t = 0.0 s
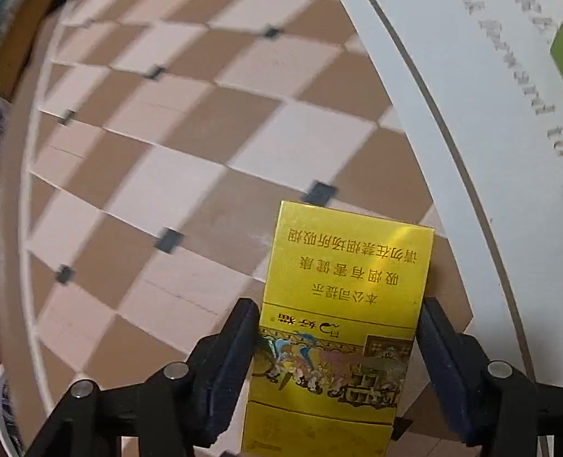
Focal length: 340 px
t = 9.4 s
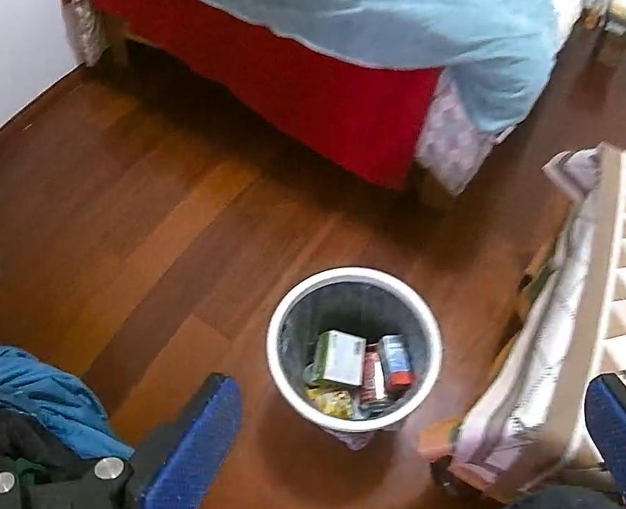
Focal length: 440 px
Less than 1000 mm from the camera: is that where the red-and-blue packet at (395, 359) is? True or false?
true
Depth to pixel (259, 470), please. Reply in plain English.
That's 758 mm.
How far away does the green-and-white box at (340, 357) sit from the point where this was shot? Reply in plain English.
Roughly 730 mm from the viewpoint.
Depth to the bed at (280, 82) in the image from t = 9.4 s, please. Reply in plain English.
That's 1010 mm.
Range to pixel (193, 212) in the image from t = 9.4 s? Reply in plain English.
Its depth is about 1114 mm.
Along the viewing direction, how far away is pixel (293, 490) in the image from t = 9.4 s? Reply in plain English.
That's 735 mm.
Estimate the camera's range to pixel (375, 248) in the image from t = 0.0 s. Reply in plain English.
About 110 mm from the camera.
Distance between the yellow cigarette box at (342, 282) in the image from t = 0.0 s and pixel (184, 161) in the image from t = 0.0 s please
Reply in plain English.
Roughly 127 mm.
